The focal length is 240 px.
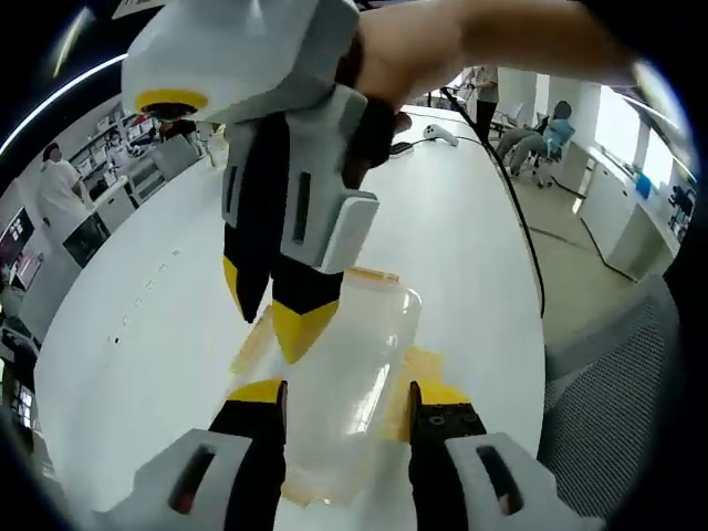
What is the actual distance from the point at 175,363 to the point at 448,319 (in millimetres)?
334

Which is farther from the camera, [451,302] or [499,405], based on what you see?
[451,302]

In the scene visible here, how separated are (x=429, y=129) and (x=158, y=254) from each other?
2.772 feet

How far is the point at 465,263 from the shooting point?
0.29 metres

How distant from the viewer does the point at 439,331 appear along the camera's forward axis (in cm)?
23.1

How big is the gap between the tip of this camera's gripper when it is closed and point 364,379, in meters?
0.09

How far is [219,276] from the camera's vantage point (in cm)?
31.1

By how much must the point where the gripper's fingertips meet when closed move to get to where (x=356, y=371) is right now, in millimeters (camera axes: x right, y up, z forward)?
(8, -42, 86)

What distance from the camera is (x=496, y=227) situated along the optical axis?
33.9 centimetres

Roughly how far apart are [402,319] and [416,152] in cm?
52.5

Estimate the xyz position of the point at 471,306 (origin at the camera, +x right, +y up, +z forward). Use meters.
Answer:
(0.141, -0.039, 0.246)

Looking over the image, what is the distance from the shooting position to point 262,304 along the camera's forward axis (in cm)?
27.1

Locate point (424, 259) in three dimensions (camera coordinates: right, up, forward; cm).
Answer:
(9.7, 1.9, 30.0)

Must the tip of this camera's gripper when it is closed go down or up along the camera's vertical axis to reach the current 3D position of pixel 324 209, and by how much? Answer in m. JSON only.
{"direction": "up", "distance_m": 0.072}

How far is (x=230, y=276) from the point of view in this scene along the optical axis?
0.13 m

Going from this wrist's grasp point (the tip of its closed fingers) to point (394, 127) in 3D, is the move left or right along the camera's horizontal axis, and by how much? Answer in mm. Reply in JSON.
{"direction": "right", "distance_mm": 20}

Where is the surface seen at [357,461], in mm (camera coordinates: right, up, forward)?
(6, -160, 152)

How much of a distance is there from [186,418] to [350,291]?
0.814 ft

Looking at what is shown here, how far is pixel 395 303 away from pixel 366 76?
0.739 ft

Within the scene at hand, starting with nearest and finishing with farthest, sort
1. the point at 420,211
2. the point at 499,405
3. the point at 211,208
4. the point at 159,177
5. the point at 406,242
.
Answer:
the point at 499,405
the point at 406,242
the point at 420,211
the point at 211,208
the point at 159,177

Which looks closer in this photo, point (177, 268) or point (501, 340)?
point (501, 340)

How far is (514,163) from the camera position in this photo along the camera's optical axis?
213.6cm

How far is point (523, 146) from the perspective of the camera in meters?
1.89

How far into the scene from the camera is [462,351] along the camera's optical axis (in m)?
0.21

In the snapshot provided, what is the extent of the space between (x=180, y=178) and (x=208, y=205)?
465 millimetres

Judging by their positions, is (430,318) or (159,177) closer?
(430,318)

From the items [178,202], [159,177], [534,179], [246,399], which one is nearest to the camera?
[246,399]
